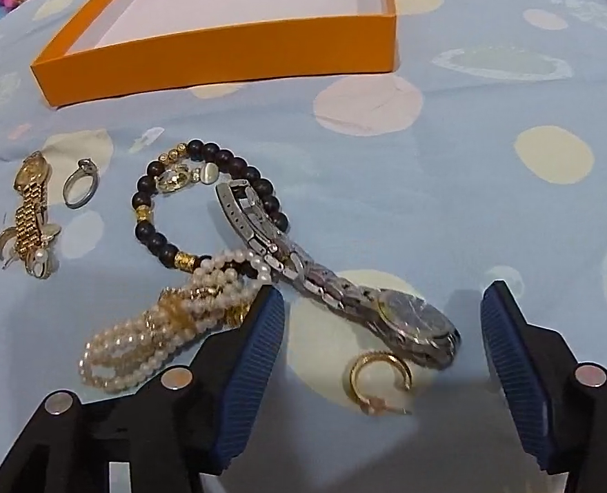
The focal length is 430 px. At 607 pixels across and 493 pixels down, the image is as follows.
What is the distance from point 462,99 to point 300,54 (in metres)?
0.079

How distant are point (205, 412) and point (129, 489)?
64mm

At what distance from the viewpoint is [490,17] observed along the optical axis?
0.214 meters

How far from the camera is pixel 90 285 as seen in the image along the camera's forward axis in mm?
151

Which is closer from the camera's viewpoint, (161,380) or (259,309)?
(161,380)

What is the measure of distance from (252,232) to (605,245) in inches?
4.83

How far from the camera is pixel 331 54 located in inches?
7.35

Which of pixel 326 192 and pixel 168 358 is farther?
pixel 326 192

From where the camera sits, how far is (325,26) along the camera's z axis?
174mm

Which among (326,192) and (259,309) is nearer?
(259,309)

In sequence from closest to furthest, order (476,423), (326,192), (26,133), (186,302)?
1. (476,423)
2. (186,302)
3. (326,192)
4. (26,133)

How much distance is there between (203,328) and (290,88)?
0.401ft

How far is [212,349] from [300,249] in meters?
0.050

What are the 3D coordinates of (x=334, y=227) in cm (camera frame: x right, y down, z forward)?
(1.1, -0.7, 14.8)

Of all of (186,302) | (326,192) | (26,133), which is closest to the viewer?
(186,302)

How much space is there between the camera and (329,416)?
0.114 meters

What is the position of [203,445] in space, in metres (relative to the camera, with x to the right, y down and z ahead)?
(-0.020, 0.036, 0.071)

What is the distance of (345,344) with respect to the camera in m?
0.125

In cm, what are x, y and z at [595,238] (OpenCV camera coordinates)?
(10.3, 0.0, 12.6)

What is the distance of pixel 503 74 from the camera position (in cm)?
18.2

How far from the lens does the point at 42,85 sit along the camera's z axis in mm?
208

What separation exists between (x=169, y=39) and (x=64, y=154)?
8.1cm

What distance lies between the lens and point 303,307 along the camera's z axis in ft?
0.437
